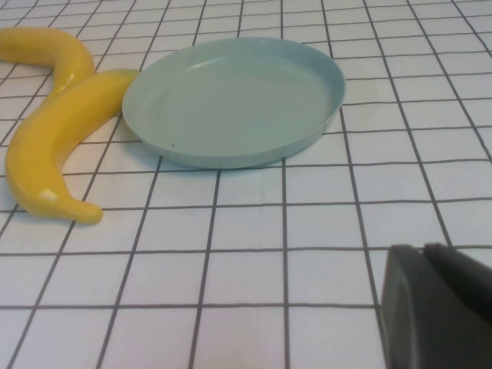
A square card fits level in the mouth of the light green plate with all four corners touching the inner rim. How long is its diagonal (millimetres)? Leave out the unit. 176
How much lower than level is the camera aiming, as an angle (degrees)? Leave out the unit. 42
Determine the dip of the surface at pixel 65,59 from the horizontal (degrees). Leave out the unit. 22
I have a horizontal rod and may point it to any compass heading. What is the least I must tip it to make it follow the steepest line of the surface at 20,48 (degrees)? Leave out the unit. 83
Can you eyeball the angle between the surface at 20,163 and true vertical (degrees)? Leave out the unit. 73
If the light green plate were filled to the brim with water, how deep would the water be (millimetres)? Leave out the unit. 17
